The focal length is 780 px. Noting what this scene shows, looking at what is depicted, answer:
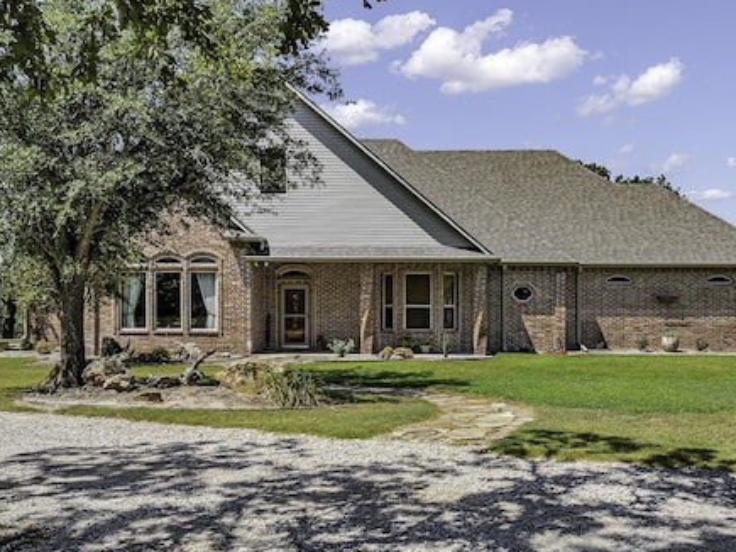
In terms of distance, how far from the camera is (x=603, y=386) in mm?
15309

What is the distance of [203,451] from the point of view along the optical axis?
956 centimetres

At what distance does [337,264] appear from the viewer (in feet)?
81.9

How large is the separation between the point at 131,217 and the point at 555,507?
11.1 meters

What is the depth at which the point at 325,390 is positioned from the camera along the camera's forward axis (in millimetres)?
14975

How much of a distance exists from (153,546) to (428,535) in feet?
6.82

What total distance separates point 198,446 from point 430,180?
70.8 ft

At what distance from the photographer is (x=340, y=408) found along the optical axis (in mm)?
12605

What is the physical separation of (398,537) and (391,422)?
5.17 m

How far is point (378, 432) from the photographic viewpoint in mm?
10441

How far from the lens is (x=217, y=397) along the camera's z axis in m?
13.9

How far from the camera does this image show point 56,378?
598 inches

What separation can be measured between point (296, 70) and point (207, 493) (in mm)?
9421

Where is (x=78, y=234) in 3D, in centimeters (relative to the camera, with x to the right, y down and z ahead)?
(-541, -78, 1509)

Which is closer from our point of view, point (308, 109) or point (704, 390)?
point (704, 390)

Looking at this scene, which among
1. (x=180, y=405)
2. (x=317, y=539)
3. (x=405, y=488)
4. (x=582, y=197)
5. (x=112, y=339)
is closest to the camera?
(x=317, y=539)

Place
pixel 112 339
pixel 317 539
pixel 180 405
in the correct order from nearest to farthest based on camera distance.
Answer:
pixel 317 539 → pixel 180 405 → pixel 112 339

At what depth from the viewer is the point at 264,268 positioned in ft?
82.9

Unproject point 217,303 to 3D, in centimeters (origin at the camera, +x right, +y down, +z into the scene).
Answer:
(-462, 86, 2452)

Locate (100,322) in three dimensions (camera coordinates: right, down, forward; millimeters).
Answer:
(-8482, 1482, 25569)

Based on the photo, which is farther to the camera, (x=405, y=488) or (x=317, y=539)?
(x=405, y=488)

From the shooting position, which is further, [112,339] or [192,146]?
[112,339]

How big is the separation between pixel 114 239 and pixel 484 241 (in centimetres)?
1346
